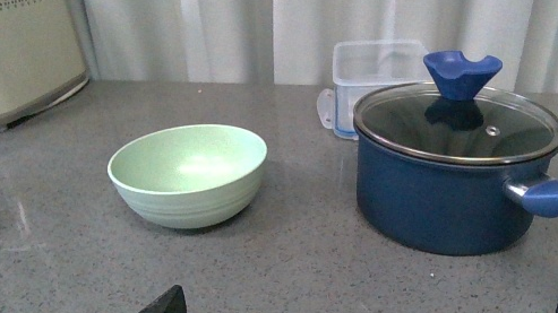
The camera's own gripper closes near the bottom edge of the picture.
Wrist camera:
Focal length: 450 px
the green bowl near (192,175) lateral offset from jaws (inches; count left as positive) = 6
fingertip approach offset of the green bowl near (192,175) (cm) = 32
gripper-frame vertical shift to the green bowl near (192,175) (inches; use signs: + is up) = -5
